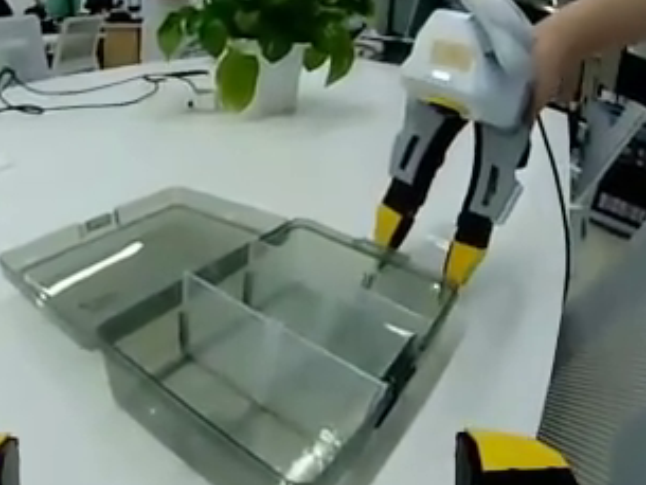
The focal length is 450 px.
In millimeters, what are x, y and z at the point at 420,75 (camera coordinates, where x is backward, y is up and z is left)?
(-231, 90, -56)

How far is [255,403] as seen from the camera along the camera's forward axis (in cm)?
21.0

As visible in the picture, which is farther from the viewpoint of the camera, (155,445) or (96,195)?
(96,195)

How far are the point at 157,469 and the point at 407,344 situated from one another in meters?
0.124

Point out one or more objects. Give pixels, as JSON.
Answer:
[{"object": "box", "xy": [244, 339]}]

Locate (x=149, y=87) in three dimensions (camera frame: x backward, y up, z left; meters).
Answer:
(-0.866, 0.336, 0.361)

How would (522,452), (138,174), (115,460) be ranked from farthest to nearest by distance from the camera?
1. (138,174)
2. (115,460)
3. (522,452)

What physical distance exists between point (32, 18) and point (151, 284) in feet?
3.872

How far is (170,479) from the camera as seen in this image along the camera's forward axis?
0.537ft

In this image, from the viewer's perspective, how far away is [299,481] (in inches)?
5.10

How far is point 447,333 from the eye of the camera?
28.7 cm

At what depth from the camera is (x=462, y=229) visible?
29.4 cm

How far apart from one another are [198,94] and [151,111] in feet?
0.580

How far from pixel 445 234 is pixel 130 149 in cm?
38.5

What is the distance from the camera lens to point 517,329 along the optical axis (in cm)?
29.9

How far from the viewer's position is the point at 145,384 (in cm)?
16.0

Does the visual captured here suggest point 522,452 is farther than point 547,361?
No

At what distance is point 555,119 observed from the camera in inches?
53.11
